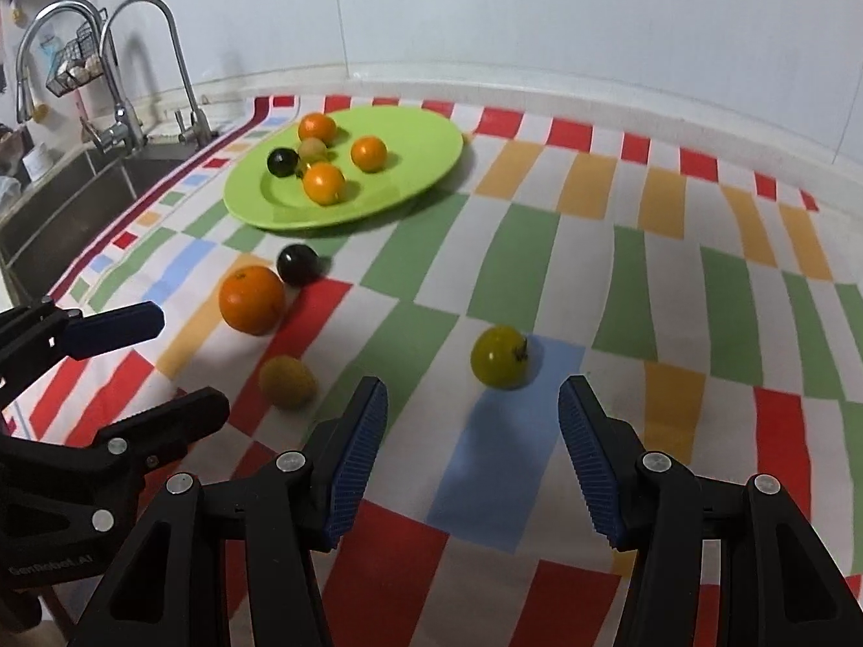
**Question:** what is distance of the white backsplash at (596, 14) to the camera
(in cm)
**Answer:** Looks like 30.5 cm.

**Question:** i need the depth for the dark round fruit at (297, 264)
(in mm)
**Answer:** Somewhere near 225 mm.

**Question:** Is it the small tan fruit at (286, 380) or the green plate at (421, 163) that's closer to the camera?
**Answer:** The closer one is the small tan fruit.

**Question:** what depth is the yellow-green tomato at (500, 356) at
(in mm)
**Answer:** Roughly 171 mm from the viewpoint.

